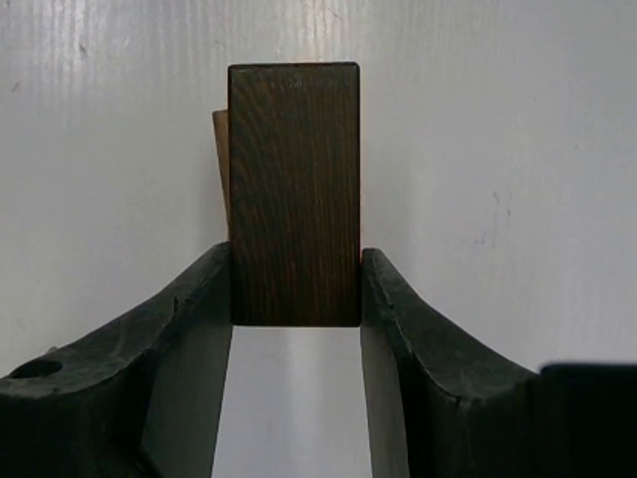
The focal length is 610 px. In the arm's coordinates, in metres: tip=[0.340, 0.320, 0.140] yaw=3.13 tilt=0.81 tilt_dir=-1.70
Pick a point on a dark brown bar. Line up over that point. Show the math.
Dark brown bar: at (294, 189)
Going straight down, the gripper lands at: (297, 260)
Error right in the picture ≈ -0.001 m
Error up in the picture ≈ 0.019 m
Picture right, in the arm's axes = (cos(yaw), sin(yaw)) = (cos(3.13), sin(3.13)) = (-1.000, 0.012)
Picture up, in the arm's axes = (-sin(yaw), cos(yaw)) = (-0.012, -1.000)
Move = error right × picture right + error up × picture up = -0.001 × (-1.000, 0.012) + 0.019 × (-0.012, -1.000) = (0.001, -0.019) m
Target = tip + move = (0.340, 0.320) + (0.001, -0.019) = (0.341, 0.301) m
Distance to move = √(0.001² + (-0.019)²) = 0.019 m
Already lined up (within 0.02 m)? 0.019 < 0.02, so yes
